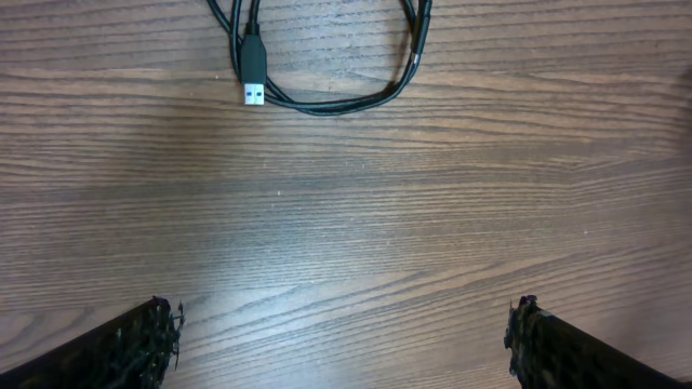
### How much reach is still needed along the approach axis to get level with the USB plug near 252,88 (centimetres)? Reply in plain English.
That'd be 15.2 cm.

### I'm trying to aim at the USB plug near 252,88 — tell me the sideways and up/down shift. Report lengths in centimetres. Reply in plain English.
Adjust 5.8 cm left and 3.6 cm up.

